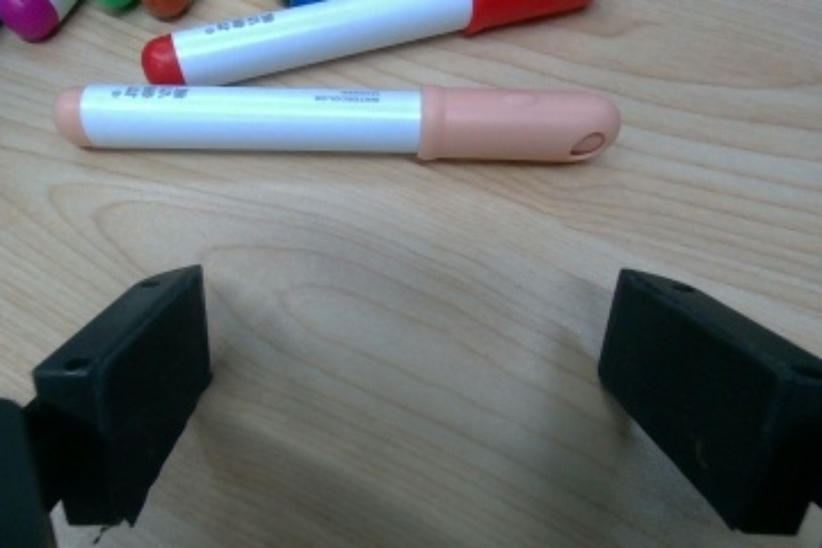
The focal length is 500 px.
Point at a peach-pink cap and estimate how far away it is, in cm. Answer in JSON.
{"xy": [485, 124], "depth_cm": 11.4}
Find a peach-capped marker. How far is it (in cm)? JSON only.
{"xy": [434, 122], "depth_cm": 11.4}
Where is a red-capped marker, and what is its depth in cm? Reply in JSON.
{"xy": [227, 51], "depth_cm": 12.8}
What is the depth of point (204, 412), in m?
0.099
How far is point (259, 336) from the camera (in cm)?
10.6
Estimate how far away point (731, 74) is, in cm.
14.1
